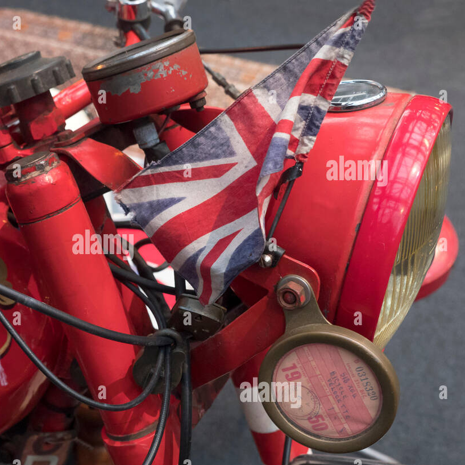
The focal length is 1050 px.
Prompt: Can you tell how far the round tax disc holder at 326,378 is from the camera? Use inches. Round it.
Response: 28

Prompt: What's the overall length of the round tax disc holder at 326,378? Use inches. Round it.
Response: 5

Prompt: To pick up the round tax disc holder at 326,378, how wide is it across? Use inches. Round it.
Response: 3

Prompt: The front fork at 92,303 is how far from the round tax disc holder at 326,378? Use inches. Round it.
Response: 7

